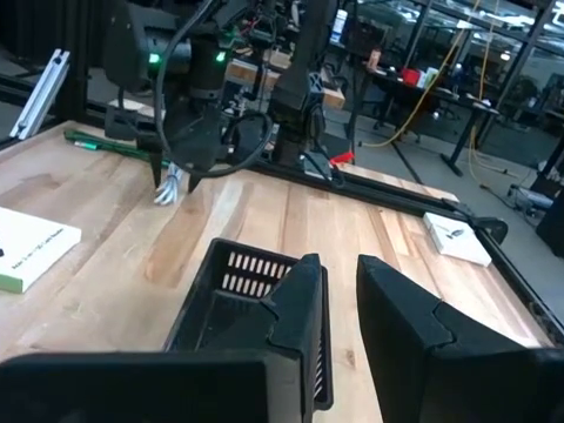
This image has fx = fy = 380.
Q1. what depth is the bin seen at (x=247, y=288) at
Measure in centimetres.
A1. about 37.4 cm

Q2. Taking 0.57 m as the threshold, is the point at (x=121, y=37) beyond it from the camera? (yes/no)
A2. no

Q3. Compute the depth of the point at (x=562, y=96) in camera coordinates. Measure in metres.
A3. about 3.797 m

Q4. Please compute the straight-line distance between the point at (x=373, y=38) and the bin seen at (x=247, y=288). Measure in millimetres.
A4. about 3824 mm

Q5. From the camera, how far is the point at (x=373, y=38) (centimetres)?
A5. about 364.0 cm

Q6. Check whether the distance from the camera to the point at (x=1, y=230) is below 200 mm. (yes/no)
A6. no

